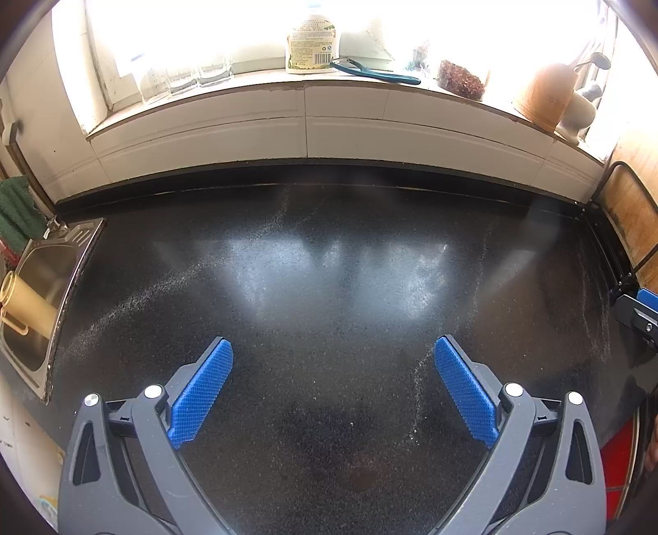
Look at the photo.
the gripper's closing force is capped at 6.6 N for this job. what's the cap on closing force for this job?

it's capped at 6.6 N.

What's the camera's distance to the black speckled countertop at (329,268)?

about 30.9 cm

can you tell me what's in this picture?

a grey gripper with blue pads is held over an empty dark kitchen counter, with a sink on the left and a bright windowsill holding glasses, a bottle and other items behind it.

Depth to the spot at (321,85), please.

about 27.3 cm

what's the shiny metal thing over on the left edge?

a kitchen sink

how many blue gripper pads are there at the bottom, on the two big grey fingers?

there are two.

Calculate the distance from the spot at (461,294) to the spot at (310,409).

about 22.5 cm

